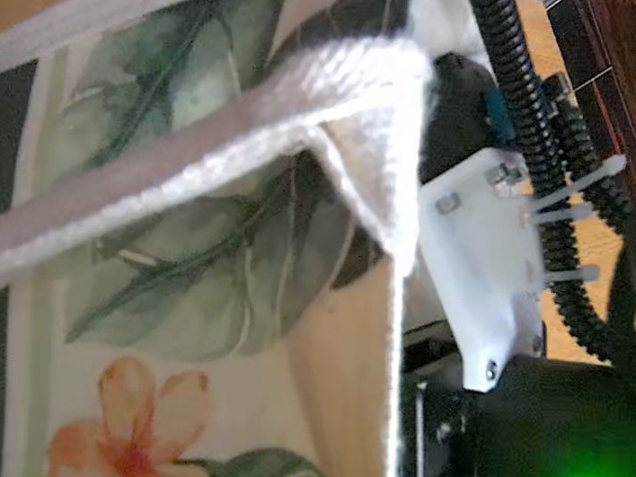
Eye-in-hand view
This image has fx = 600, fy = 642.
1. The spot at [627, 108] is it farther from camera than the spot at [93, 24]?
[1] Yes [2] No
1
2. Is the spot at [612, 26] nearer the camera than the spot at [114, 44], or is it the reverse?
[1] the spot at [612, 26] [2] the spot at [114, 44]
2
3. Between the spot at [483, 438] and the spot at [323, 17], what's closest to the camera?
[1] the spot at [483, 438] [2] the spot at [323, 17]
2
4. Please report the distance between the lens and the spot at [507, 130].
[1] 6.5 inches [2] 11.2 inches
1
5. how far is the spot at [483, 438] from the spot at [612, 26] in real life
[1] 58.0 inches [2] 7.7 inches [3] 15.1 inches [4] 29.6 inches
4
